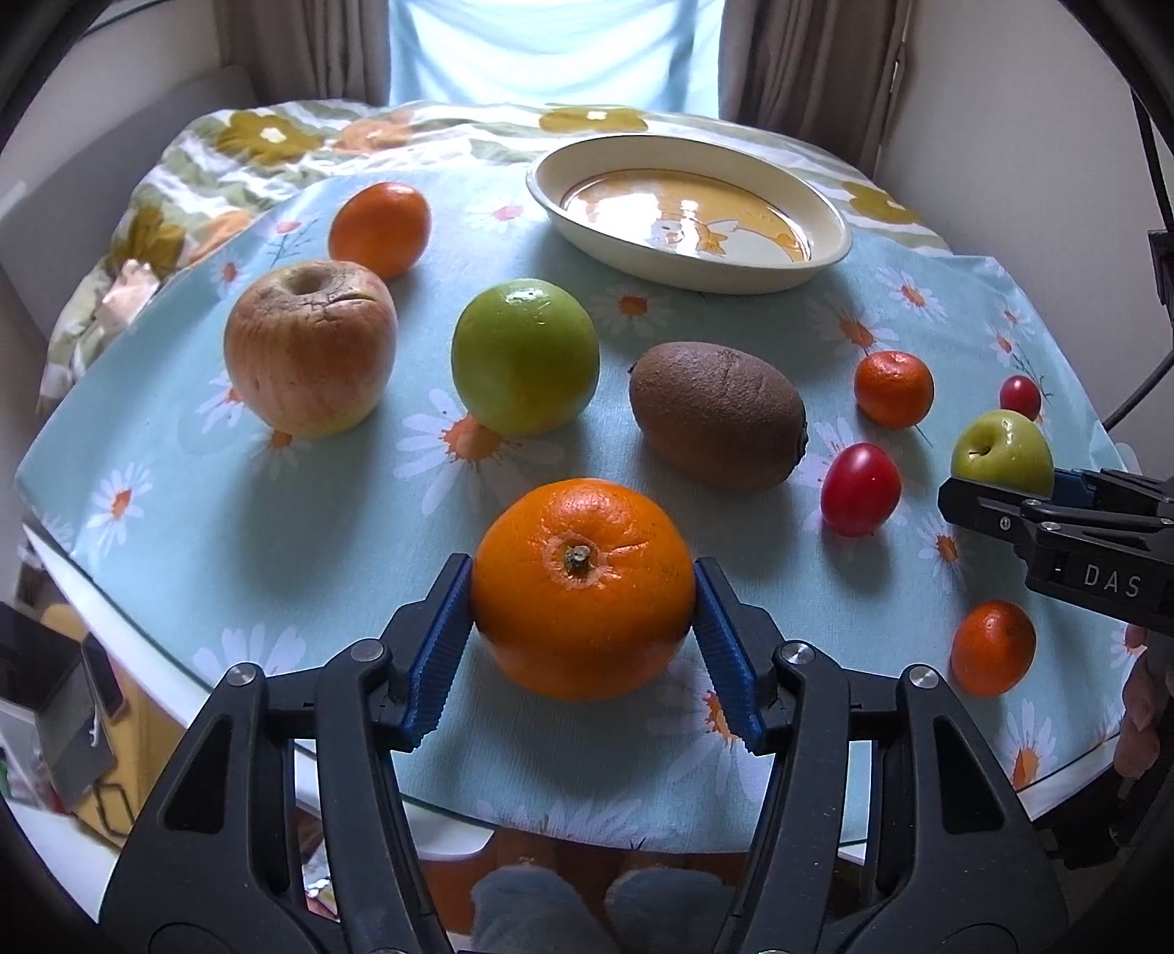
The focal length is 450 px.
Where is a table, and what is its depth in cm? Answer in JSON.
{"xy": [219, 514], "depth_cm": 14.1}
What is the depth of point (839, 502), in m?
0.136
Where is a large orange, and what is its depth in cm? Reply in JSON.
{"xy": [582, 587], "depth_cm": 9.2}
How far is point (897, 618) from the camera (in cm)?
12.7
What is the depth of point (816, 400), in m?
0.183
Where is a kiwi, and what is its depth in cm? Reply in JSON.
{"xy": [717, 425], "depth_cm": 13.6}
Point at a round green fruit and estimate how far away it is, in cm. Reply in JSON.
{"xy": [525, 357], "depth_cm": 13.5}
